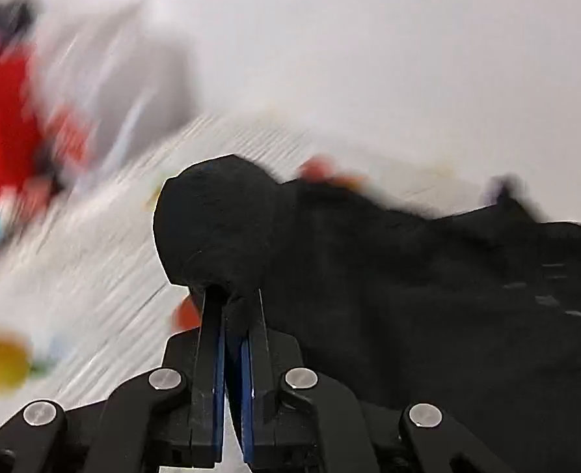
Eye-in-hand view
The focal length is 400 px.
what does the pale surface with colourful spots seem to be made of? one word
fabric
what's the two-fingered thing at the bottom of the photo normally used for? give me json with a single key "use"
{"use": "gripping and picking things up"}
Depth estimate for the spot at pixel [92, 288], please. In cm, please. Answer in JSON.
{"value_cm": 25.2}
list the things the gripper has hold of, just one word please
clothing
Compared with the black garment @ [450, 313], is the spot at pixel [478, 126] farther from the camera? Answer in JSON.
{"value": true}
